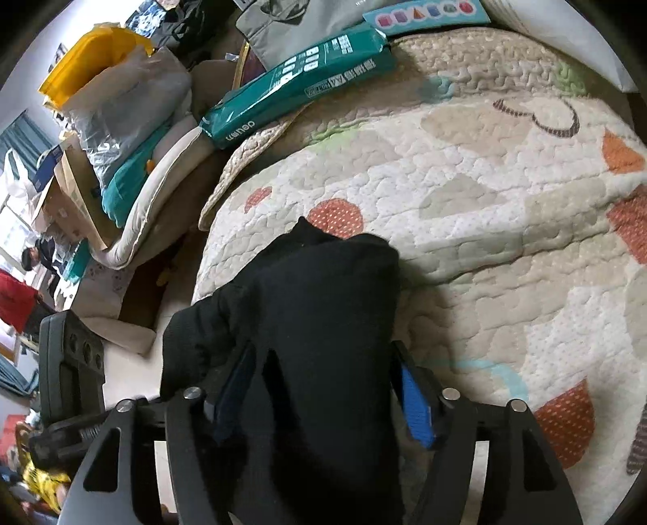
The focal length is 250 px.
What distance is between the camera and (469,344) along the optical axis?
13.1 centimetres

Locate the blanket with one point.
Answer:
(485, 201)

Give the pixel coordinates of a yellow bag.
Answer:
[93,60]

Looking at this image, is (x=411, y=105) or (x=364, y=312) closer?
(x=364, y=312)

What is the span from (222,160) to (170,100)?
31.4cm

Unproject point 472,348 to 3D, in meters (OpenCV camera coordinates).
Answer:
(0.094, 0.043, 0.129)

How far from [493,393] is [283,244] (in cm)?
18.0

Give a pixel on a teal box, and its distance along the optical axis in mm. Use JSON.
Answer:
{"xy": [299, 84], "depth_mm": 260}

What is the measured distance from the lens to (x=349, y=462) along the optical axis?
0.079 metres

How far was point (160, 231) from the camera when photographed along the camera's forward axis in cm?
40.7

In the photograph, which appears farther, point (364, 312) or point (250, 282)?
point (250, 282)

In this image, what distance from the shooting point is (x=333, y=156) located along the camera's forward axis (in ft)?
0.883

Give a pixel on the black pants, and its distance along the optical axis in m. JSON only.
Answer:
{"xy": [316, 291], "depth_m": 0.124}

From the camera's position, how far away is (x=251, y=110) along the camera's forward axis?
30.0 cm

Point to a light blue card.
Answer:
(425, 12)

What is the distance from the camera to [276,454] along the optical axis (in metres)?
0.089

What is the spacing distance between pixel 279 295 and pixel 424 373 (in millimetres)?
84

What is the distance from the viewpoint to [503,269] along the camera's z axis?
133 mm

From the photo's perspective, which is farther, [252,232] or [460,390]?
[252,232]

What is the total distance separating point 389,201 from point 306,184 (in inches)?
4.17

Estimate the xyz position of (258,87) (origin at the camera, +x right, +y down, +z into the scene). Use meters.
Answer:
(-0.098, -0.304, 0.301)

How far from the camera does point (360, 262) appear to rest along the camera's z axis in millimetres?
127
